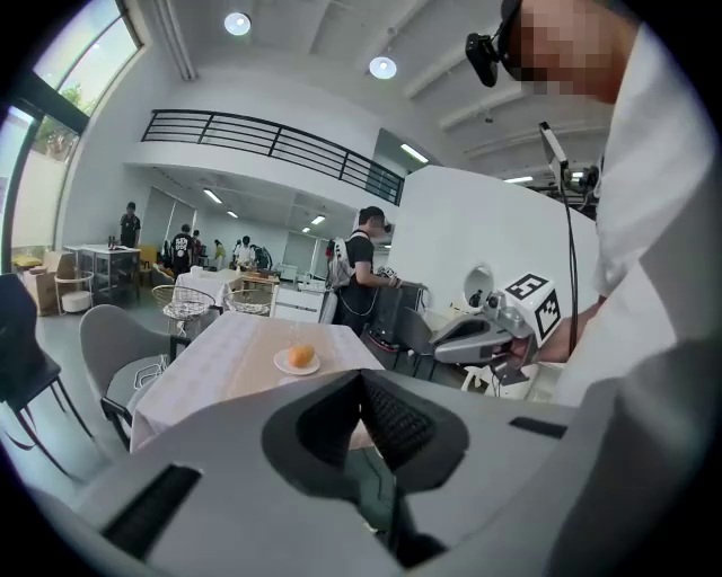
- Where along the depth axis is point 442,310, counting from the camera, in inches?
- 98 inches.
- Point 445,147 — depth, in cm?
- 420 centimetres.
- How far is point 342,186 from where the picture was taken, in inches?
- 129 inches.
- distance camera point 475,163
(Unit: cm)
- 481 centimetres.
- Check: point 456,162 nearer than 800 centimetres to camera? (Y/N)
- Y.
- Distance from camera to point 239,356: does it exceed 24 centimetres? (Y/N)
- Y.
